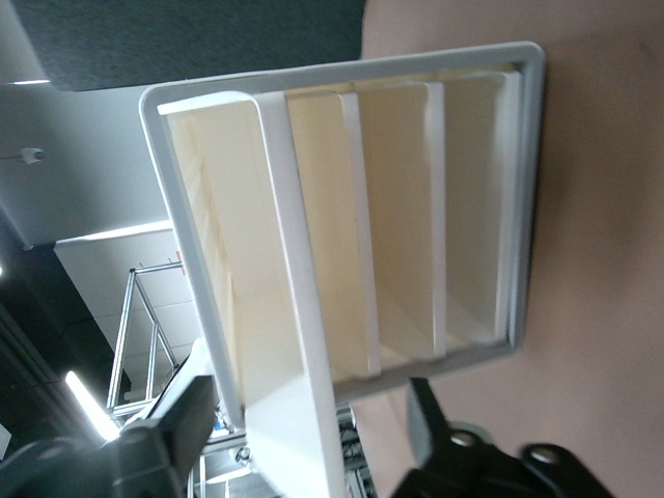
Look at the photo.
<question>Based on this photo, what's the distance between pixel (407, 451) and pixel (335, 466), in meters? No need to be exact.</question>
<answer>0.69 m</answer>
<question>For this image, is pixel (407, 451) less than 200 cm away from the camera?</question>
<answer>Yes</answer>
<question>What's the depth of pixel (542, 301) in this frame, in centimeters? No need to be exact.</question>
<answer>36 cm</answer>
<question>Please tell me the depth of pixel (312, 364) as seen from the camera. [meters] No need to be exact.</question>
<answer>0.25 m</answer>
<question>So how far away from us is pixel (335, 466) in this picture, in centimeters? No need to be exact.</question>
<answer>27 cm</answer>
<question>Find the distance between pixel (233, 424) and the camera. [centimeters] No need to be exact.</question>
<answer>34 cm</answer>
